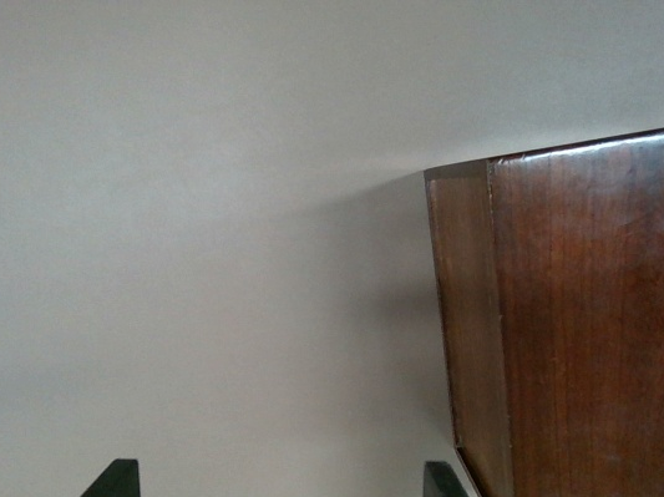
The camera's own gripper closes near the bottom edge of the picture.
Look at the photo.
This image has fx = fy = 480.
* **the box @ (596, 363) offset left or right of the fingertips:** right by 22 centimetres
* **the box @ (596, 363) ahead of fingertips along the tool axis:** 19 centimetres
